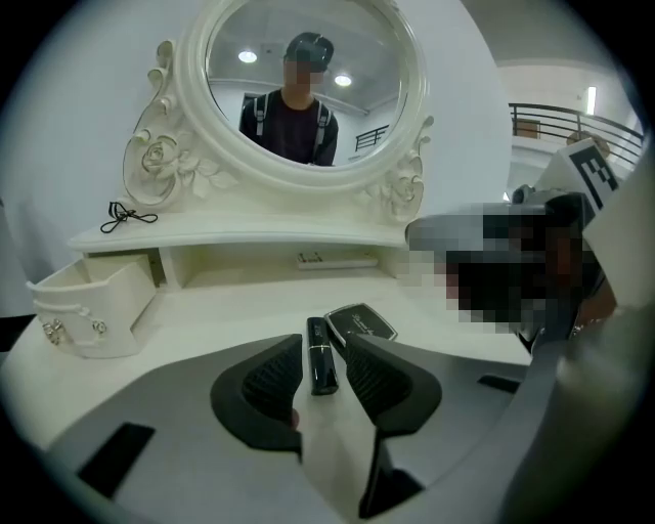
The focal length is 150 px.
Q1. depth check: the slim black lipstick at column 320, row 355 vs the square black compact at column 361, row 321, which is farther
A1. square black compact

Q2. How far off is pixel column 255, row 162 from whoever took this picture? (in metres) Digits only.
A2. 0.211

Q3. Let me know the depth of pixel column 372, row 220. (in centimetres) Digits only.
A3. 36.3

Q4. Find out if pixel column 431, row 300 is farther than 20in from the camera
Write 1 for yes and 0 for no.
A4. 0

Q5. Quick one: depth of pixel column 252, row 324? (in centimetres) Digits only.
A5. 16.2

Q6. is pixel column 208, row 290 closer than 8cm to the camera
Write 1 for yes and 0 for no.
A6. 0

